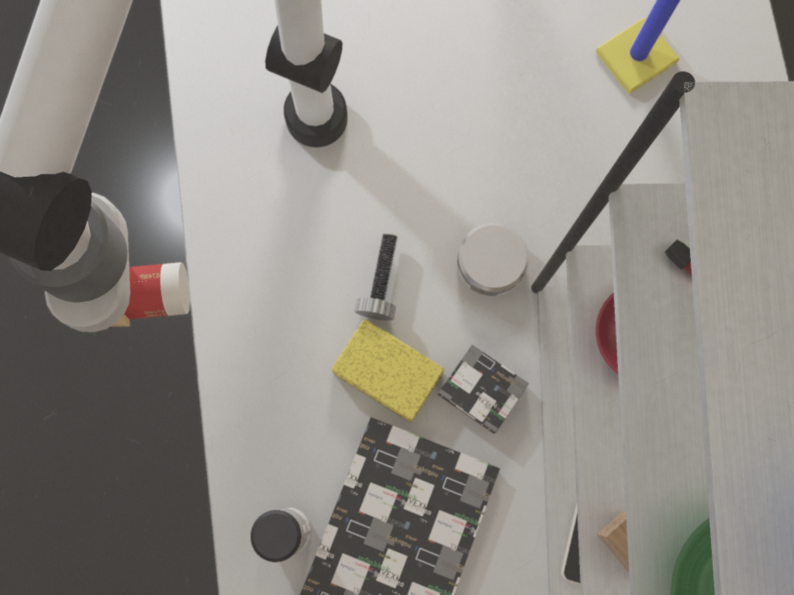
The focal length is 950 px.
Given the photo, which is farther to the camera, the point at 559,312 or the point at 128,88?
the point at 128,88

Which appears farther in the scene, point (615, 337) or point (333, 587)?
point (333, 587)

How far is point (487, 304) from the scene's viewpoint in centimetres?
116.9

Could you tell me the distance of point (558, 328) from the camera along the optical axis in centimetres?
115.3

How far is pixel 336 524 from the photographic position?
1.100 metres

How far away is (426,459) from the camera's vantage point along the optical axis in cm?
111.6

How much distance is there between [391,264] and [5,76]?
1316 mm

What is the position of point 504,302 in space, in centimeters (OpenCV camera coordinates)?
(13.2, 0.6, 116.9)

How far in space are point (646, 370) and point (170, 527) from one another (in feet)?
4.461

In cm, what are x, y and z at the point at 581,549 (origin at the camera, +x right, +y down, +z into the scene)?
(17.6, 24.1, 91.0)

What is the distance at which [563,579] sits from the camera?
109.5 cm

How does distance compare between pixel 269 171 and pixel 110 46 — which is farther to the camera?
pixel 269 171

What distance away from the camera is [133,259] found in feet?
6.518

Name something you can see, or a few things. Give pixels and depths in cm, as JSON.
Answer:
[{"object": "can", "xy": [280, 534], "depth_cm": 98.3}, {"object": "box", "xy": [483, 389], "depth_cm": 112.1}]

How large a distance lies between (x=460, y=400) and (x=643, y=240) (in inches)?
16.06

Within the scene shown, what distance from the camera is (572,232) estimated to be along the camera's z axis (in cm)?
90.8

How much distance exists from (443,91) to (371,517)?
0.540 m

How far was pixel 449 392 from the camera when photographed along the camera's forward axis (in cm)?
112.0
